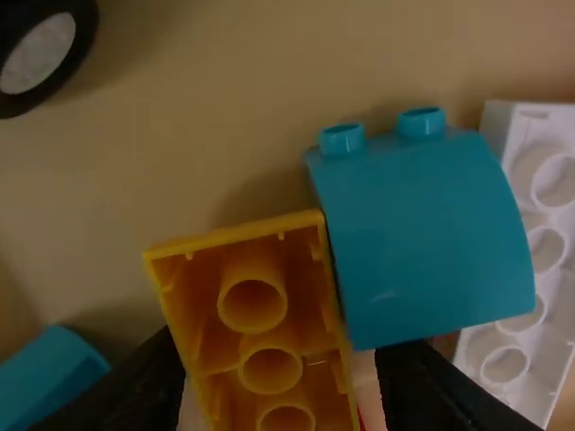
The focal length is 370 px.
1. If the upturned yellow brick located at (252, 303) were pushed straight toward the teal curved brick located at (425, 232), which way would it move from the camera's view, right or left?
right
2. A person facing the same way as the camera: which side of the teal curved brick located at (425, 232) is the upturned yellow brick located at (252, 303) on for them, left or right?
left
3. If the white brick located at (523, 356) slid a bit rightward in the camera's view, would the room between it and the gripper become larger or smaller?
larger
